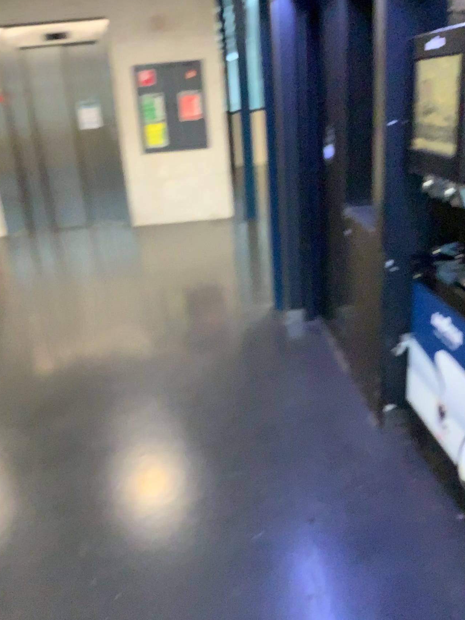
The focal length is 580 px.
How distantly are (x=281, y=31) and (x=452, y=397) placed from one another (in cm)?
225

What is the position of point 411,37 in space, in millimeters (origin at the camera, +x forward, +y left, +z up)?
(1998, -611, 929)

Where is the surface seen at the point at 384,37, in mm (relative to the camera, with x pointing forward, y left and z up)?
(2024, -525, 942)

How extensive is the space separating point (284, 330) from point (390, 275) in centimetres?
152

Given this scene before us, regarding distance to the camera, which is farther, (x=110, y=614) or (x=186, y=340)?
(x=186, y=340)

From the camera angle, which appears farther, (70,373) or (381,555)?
(70,373)

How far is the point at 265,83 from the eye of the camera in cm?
328

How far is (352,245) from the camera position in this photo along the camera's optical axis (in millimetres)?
2602

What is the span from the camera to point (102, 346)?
369 centimetres

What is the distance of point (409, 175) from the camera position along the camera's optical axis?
2.15 m

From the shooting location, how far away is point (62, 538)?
2.03 meters

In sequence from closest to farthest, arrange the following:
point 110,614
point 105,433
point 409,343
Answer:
point 110,614, point 409,343, point 105,433

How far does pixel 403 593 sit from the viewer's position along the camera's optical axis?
5.58 feet

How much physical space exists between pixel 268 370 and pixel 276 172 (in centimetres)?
115

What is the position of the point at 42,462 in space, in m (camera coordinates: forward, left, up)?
(2.49, 0.81, -0.66)

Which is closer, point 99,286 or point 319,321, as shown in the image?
point 319,321

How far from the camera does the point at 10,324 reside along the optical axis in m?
4.19

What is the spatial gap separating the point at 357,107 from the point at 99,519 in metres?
2.00

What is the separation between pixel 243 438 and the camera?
2557 millimetres

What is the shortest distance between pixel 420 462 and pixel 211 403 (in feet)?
3.42

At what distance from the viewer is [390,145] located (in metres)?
2.13

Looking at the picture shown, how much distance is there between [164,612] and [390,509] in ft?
2.81

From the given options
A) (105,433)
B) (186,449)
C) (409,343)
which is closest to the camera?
(409,343)
